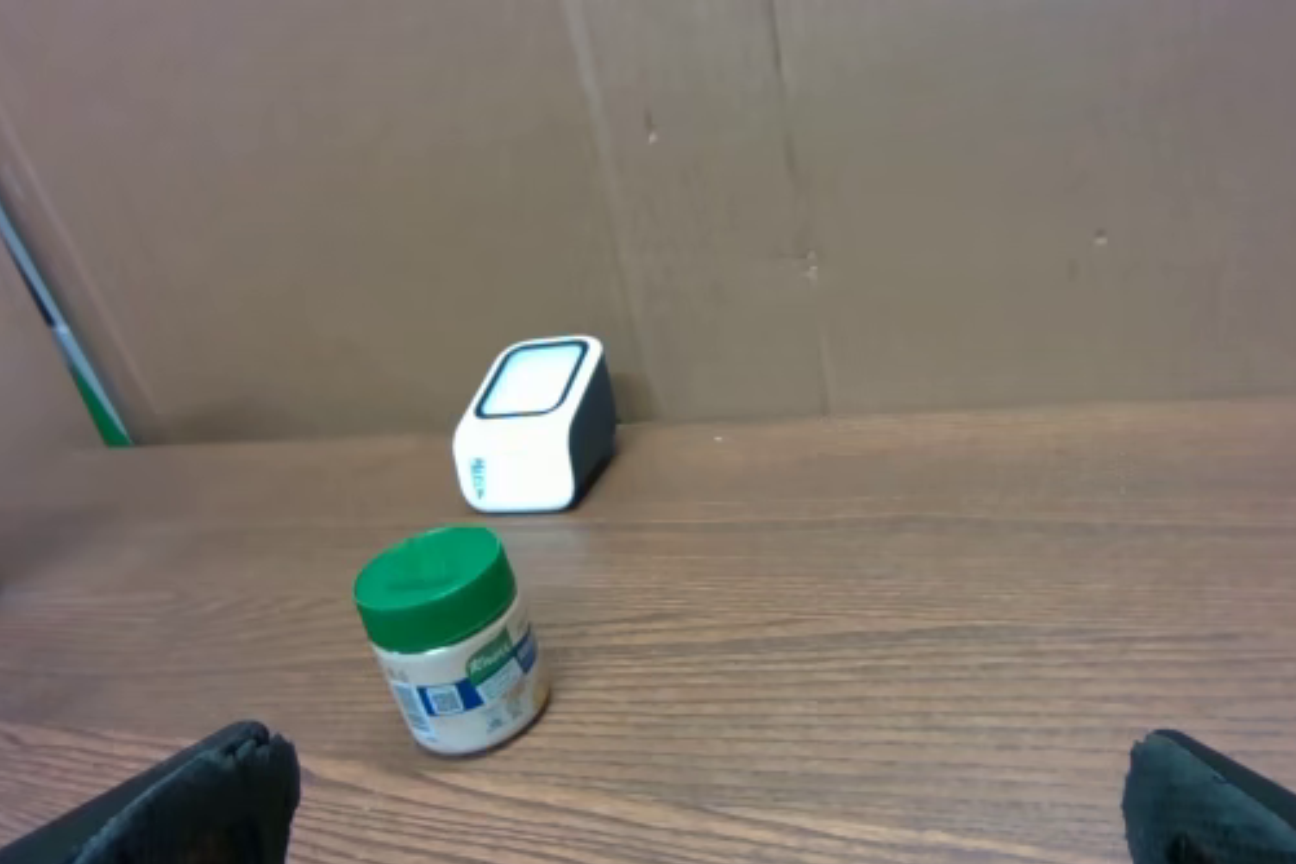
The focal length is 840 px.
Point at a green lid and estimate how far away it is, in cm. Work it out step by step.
Pixel: (438, 583)
Endpoints: (363, 616), (506, 561)
Apparent size = sqrt((506 - 363)^2 + (616 - 561)^2) = 153 px
Physical size ≈ 6.1 cm
Depth = focal length * physical size / apparent size = 840 * 6.1 / 153 = 33.5 cm
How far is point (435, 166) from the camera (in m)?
0.666
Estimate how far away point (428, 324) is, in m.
0.743
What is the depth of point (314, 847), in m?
0.343
